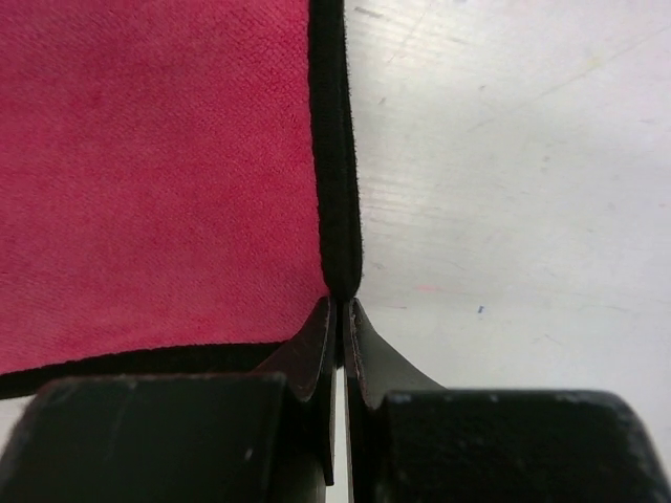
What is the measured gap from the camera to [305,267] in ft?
0.54

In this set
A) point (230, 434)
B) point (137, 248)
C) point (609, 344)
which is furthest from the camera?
point (609, 344)

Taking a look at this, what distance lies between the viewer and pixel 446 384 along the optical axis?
0.23 metres

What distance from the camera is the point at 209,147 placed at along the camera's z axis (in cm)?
14.4

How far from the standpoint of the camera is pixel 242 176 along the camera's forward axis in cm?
15.0

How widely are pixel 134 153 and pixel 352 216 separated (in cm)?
8.1

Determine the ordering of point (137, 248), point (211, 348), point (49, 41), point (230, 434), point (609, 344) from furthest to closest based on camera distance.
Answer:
point (609, 344)
point (211, 348)
point (137, 248)
point (49, 41)
point (230, 434)

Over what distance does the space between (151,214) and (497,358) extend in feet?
0.61

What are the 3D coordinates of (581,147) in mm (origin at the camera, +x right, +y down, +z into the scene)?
(103, -48, 177)

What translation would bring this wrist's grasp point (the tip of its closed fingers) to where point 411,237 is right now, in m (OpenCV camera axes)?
(0.031, -0.027, 0.032)

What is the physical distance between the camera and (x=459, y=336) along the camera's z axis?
21.2cm

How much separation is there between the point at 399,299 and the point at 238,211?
86 mm

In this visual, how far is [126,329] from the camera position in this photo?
0.551ft

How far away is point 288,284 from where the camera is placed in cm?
16.7

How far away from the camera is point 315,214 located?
0.519 ft

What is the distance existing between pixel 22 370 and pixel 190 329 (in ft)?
0.23

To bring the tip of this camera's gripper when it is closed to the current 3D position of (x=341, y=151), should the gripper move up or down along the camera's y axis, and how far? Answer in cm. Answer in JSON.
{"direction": "up", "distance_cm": 5.6}

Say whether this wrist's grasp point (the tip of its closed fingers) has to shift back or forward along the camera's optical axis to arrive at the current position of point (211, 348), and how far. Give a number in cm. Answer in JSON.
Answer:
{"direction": "forward", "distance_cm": 2.6}

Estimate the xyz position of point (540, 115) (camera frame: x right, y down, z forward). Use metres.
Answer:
(0.081, -0.058, 0.168)

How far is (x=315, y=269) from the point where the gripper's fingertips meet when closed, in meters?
0.02

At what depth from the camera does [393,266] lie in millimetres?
186

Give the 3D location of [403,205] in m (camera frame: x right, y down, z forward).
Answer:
(0.025, -0.022, 0.174)

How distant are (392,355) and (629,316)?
0.20 meters

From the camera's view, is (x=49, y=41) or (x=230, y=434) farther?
(x=49, y=41)

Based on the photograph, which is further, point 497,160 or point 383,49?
point 497,160

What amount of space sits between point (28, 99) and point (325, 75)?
0.310 ft

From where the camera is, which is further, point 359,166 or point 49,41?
point 359,166
